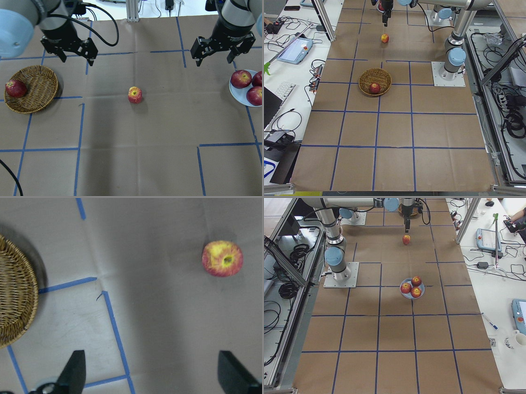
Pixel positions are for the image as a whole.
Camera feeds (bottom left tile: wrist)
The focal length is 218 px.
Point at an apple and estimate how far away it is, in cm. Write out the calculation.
Position in the image: (222, 258)
Edge pixels: (222, 240), (222, 276)
Apparent span = 276 − 240 = 36 px
True span ≈ 6.6 cm
Depth = focal length × true span ÷ apparent span = 218 × 6.6 ÷ 36 = 40.0 cm
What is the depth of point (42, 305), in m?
0.461
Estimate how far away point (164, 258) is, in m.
0.449
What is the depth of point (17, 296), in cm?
44.9
